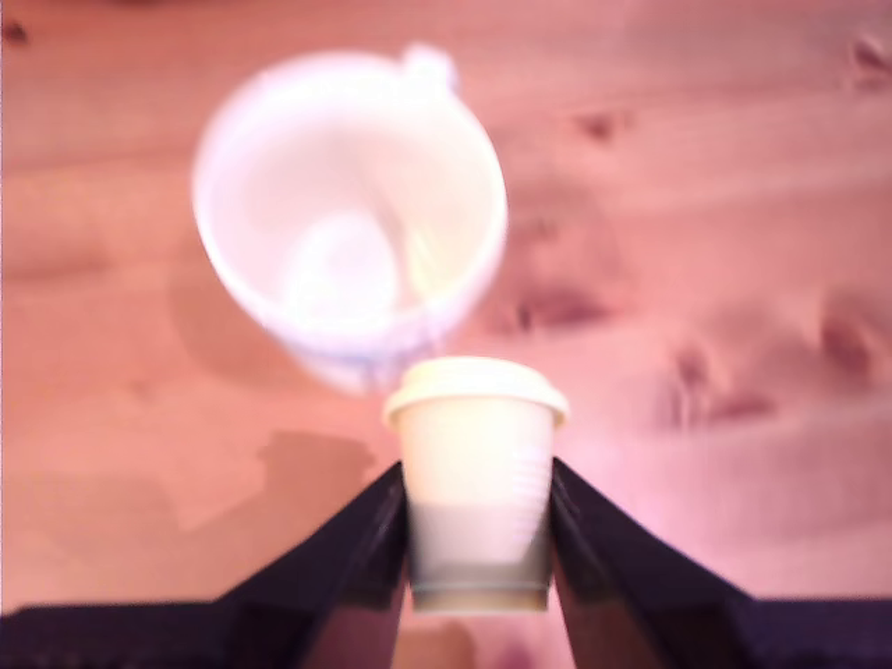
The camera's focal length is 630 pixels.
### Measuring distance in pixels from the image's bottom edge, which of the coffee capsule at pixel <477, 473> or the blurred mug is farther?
the blurred mug

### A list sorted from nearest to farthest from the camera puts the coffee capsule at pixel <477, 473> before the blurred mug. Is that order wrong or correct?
correct

